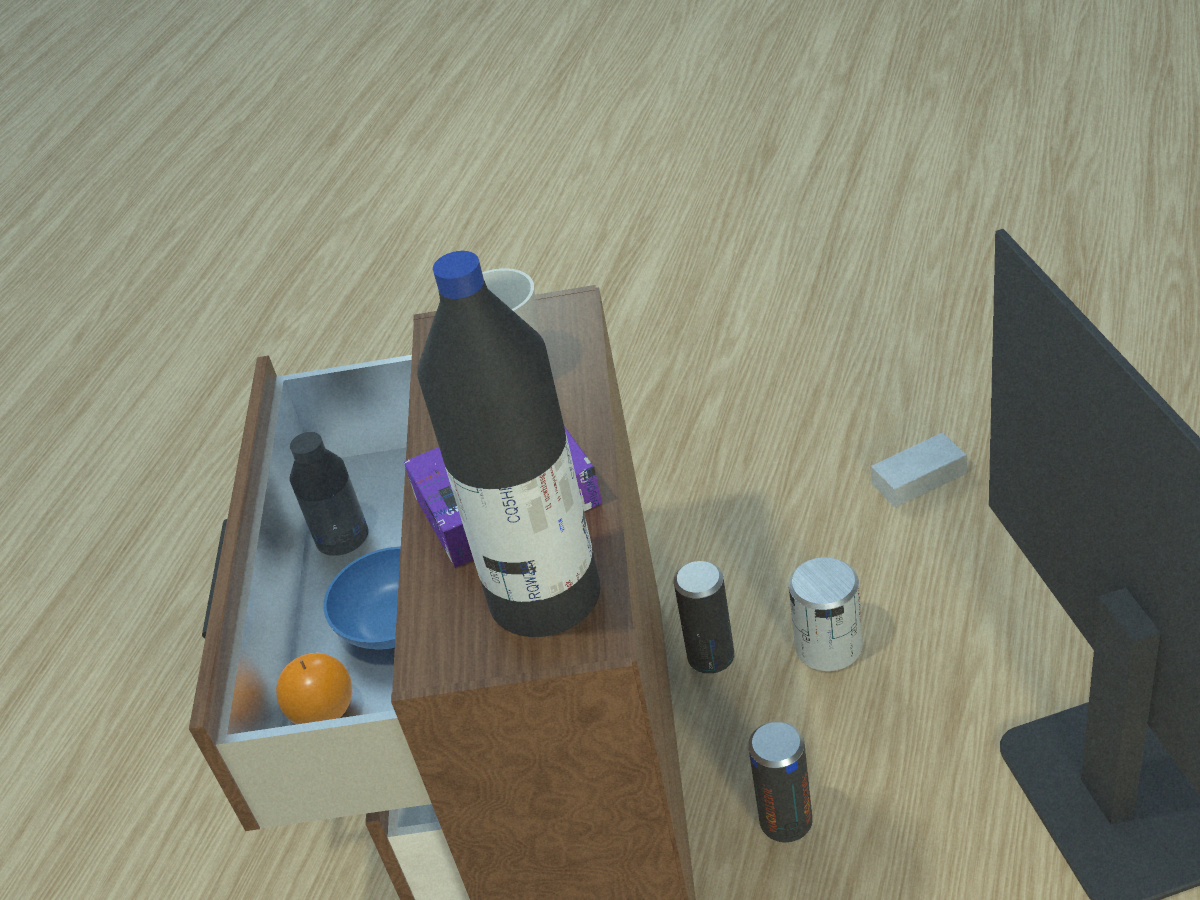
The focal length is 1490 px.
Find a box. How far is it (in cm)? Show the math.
Position in the image: (919, 469)
Edge pixels: (877, 489), (960, 449)
Size in pixels = sqrt((960 - 877)^2 + (489 - 449)^2) = 92 px
True size ≈ 11.2 cm
Distance = focal length * true size / size in pixels = 1490 * 11.2 / 92 = 181.4 cm
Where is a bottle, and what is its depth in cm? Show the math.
Position in the image: (326, 496)
Edge pixels: (299, 503), (351, 483)
Size in pixels = sqrt((351 - 299)^2 + (503 - 483)^2) = 56 px
True size ≈ 5.1 cm
Distance = focal length * true size / size in pixels = 1490 * 5.1 / 56 = 135.7 cm
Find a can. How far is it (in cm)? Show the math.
Position in the image: (781, 781)
Edge pixels: (754, 786), (807, 778)
Size in pixels = sqrt((807 - 754)^2 + (786 - 778)^2) = 54 px
True size ≈ 5.1 cm
Distance = focal length * true size / size in pixels = 1490 * 5.1 / 54 = 140.7 cm
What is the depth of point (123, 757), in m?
1.692
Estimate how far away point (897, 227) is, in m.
2.216
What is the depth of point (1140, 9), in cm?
257.9
